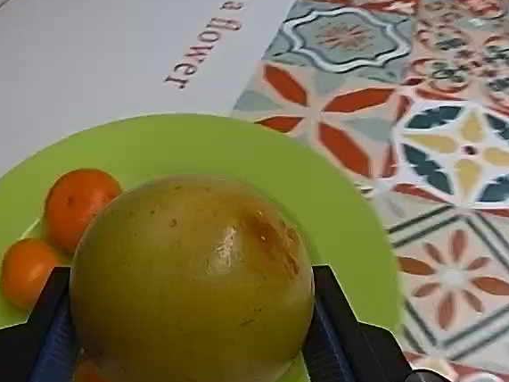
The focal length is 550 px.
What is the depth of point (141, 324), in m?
0.088
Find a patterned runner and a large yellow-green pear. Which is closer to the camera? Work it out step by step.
Patterned runner: pixel (478, 89), depth ≈ 33.2 cm
Large yellow-green pear: pixel (192, 308), depth ≈ 8.6 cm
Comparison: 8.6 < 33.2
Closer: large yellow-green pear
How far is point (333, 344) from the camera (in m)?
0.087
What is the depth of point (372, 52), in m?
0.373
